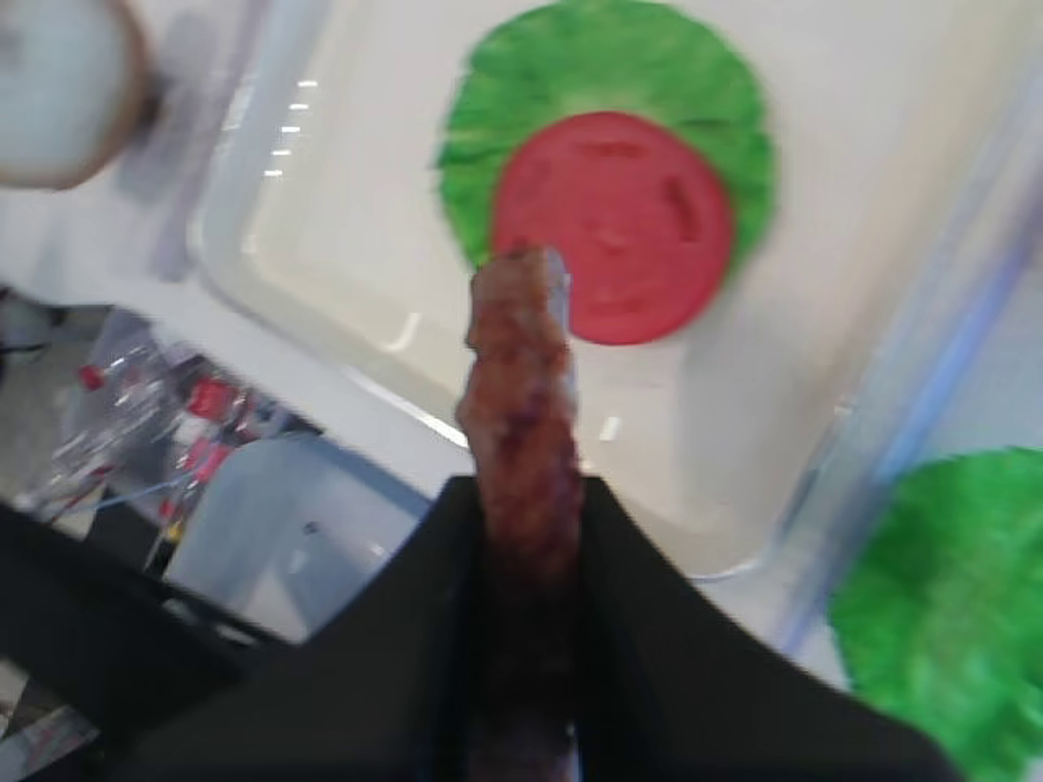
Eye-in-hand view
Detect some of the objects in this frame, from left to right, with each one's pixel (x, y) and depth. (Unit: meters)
- bread bun: [74, 74]; 0.309 m
- clear plastic container: [290, 528]; 0.374 m
- white plastic tray: [321, 219]; 0.340 m
- green lettuce leaf: [545, 65]; 0.286 m
- red tomato slice: [641, 225]; 0.271 m
- green lettuce leaf: [939, 623]; 0.252 m

